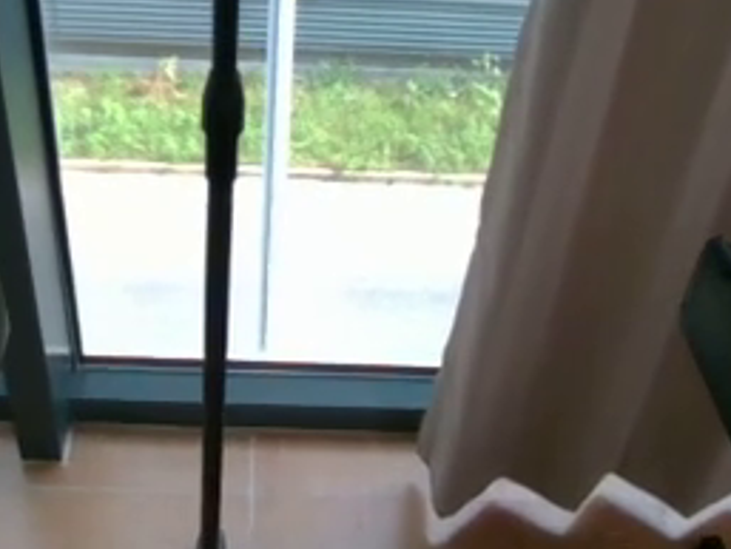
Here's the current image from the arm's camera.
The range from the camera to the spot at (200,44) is 1.15m.
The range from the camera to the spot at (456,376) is 1.25m.
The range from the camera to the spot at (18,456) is 1.39m.
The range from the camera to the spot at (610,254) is 1.13m.
